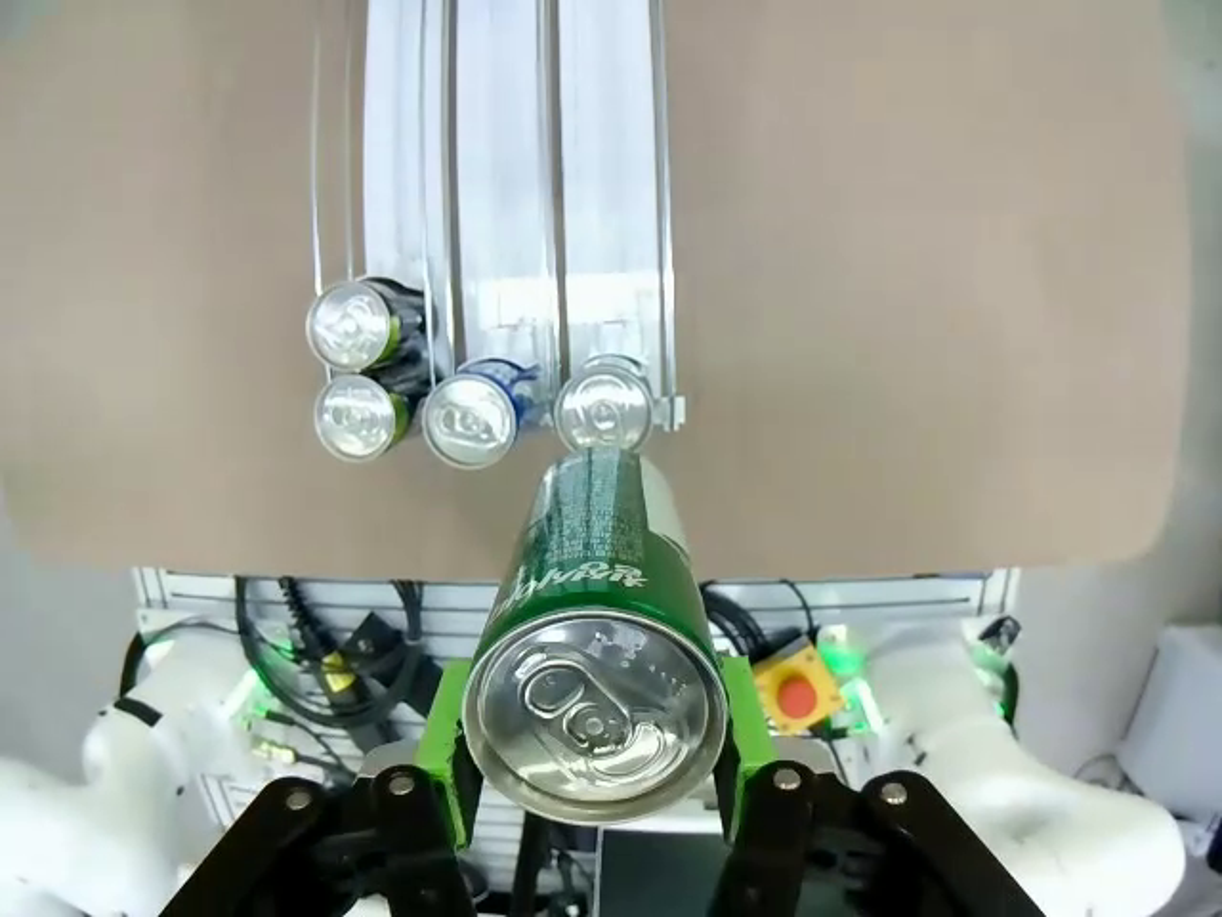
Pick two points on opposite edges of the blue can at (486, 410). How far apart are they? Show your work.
Real span ≈ 4.9 cm
Edge pixels: (445, 378), (517, 435)
Span in the image = sqrt((517 - 445)^2 + (435 - 378)^2) = 92 px
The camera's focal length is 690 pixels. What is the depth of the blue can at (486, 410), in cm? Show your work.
Depth = focal length * real span / span in the image = 690 * 4.9 / 92 = 36.8 cm
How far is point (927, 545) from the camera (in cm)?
51.8
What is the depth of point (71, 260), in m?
0.483
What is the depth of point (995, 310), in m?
0.468
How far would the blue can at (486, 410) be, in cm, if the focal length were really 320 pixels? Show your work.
Depth = focal length * real span / span in the image = 320 * 4.9 / 92 = 17.0 cm
